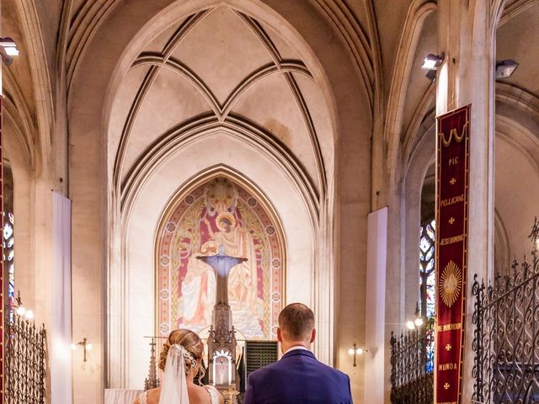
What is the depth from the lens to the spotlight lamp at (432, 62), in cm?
1063.3
